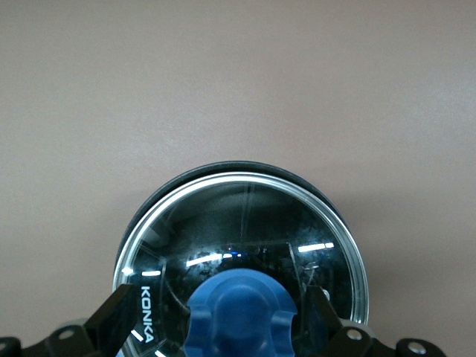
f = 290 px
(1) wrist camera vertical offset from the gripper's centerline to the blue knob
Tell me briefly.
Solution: 4 millimetres down.
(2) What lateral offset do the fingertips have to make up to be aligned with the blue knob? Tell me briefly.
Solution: Close to 12 millimetres to the right.
